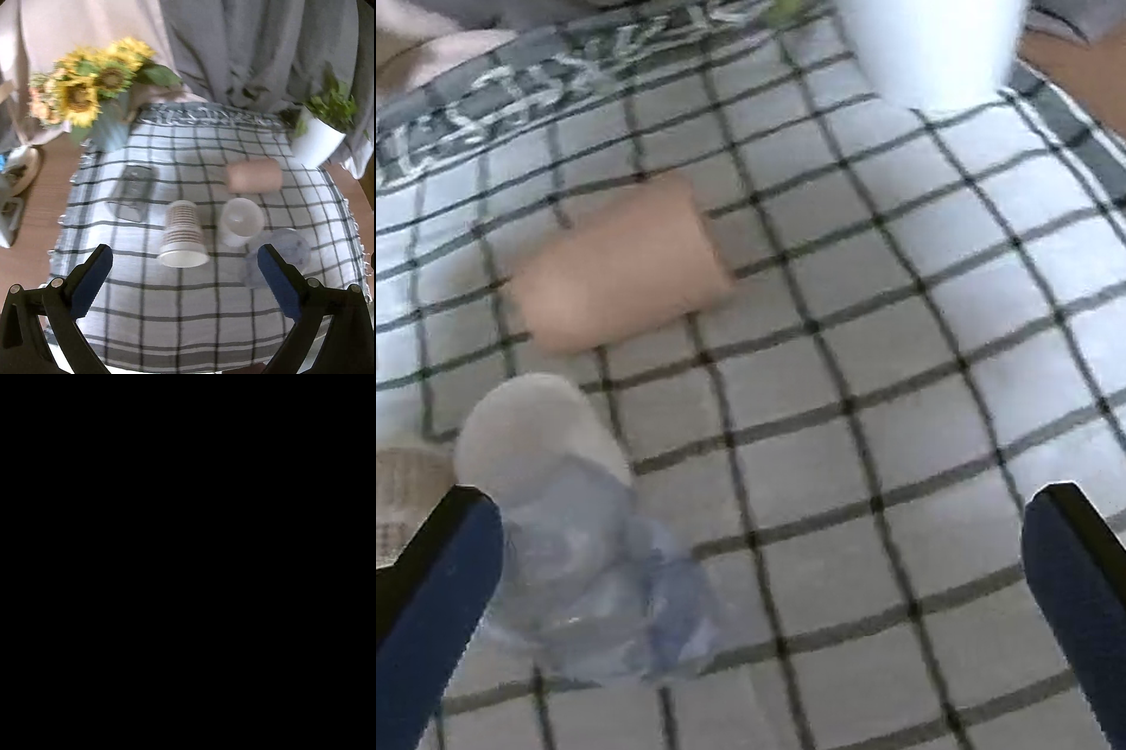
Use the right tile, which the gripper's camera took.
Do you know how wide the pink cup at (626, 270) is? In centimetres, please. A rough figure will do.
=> About 7cm.
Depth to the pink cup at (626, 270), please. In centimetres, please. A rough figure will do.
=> About 37cm.
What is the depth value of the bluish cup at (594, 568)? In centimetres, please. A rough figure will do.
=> About 20cm.
